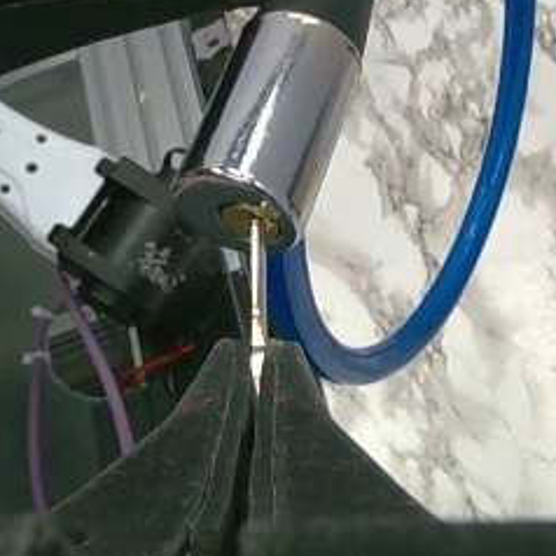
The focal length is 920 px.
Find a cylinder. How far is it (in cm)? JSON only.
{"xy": [255, 164], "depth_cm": 15.5}
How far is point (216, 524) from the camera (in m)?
0.077
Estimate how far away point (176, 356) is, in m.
0.611
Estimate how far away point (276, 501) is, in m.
0.083
